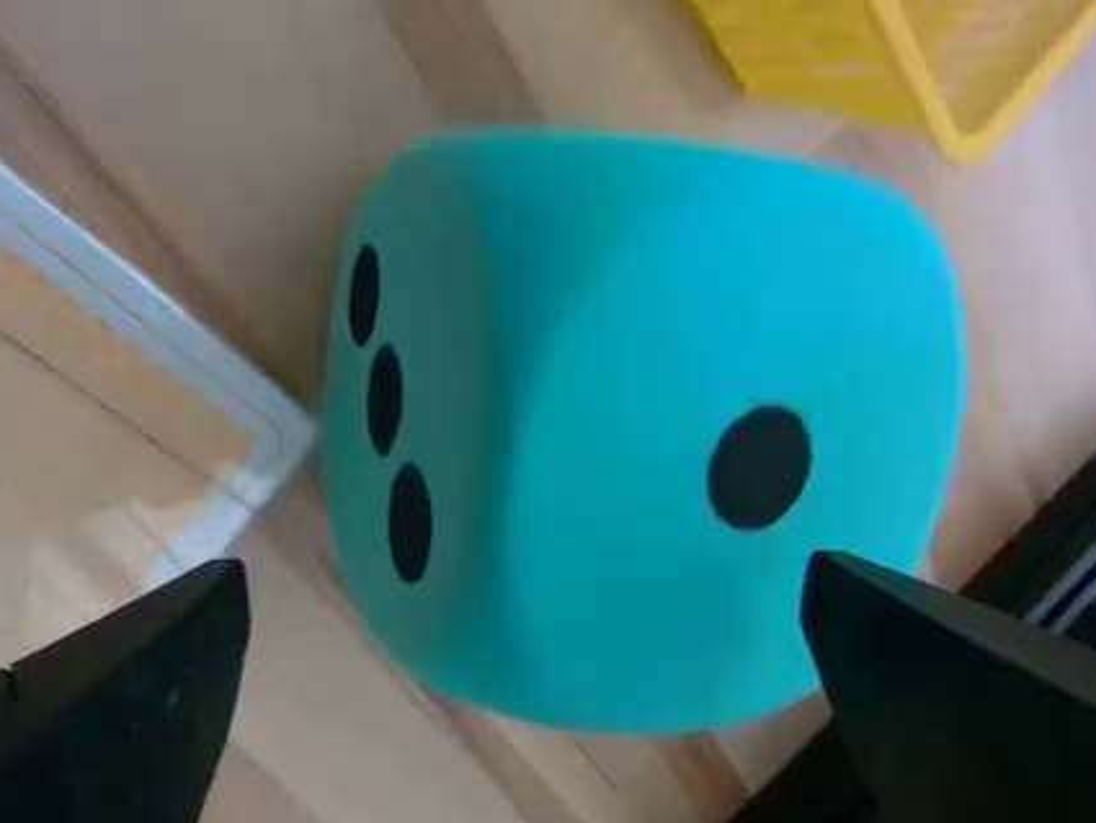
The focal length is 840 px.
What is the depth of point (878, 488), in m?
0.121
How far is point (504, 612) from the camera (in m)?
0.106
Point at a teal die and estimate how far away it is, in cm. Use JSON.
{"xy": [640, 424], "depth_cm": 10.3}
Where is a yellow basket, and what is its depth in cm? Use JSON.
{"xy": [914, 52], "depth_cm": 13.2}
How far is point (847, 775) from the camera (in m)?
0.241
